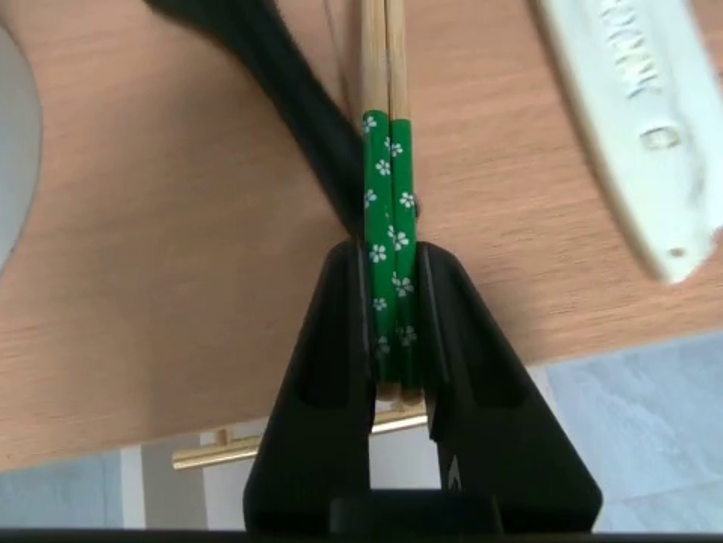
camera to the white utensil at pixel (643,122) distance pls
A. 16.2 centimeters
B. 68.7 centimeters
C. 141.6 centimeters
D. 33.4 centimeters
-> A.
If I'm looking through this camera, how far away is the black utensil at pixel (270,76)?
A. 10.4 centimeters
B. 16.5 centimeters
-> B.
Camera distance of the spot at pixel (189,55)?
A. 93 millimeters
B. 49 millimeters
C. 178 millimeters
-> C.
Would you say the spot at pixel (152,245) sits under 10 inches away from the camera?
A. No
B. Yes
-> B.
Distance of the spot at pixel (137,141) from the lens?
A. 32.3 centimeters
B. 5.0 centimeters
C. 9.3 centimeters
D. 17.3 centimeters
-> D.
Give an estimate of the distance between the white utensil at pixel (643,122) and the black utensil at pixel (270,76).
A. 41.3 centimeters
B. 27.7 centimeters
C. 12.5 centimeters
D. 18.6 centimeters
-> C.
